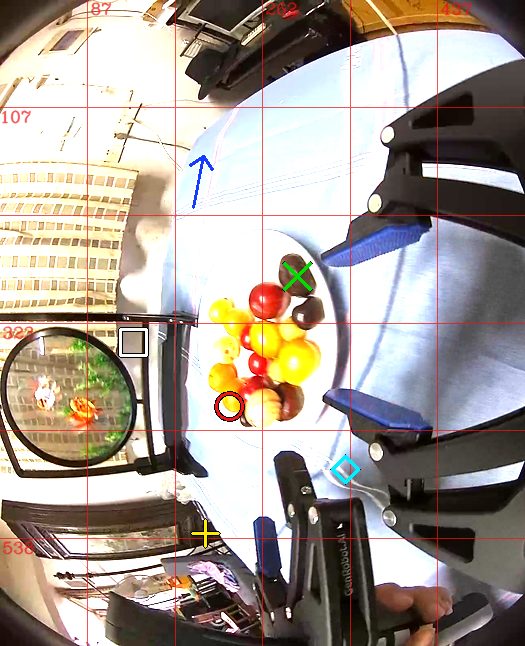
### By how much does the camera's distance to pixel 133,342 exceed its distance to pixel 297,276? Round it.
Approx. 80 cm

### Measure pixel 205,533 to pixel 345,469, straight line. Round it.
Approx. 180 cm

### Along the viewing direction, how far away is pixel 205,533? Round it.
Approx. 129 cm

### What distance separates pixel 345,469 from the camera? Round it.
Approx. 21 cm

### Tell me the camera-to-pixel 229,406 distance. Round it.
Approx. 30 cm

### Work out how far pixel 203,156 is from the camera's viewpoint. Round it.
Approx. 43 cm

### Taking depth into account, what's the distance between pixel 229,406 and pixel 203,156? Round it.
Approx. 49 cm

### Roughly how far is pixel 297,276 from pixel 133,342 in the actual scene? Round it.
Approx. 102 cm

